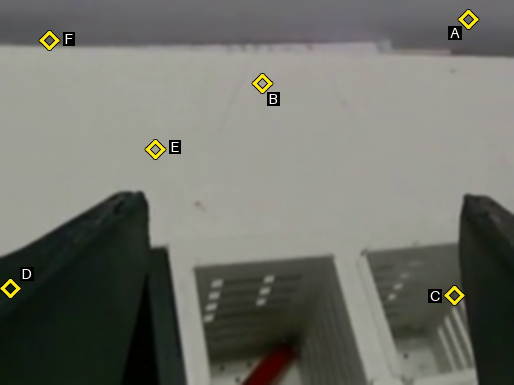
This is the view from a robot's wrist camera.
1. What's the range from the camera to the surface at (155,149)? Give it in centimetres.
About 58.6 centimeters.
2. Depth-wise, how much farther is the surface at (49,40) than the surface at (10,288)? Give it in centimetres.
About 55.4 centimeters.
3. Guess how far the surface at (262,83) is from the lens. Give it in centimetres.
About 64.9 centimeters.
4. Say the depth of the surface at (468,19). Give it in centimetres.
About 72.3 centimeters.
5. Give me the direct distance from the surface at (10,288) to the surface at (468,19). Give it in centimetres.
About 69.7 centimeters.
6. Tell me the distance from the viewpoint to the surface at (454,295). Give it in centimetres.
About 45.4 centimeters.
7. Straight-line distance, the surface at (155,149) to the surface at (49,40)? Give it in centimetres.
About 15.7 centimeters.
